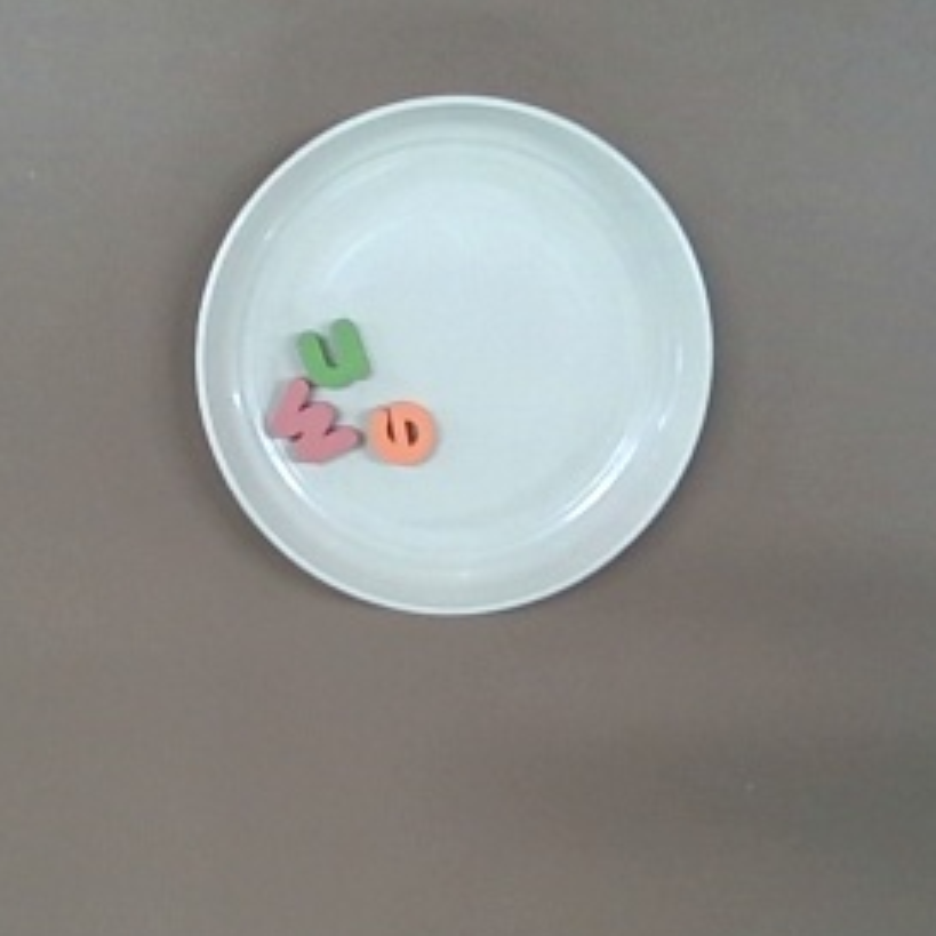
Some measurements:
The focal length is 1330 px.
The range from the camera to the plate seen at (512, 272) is 52.1 centimetres.
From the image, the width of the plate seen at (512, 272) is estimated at 19.8 centimetres.
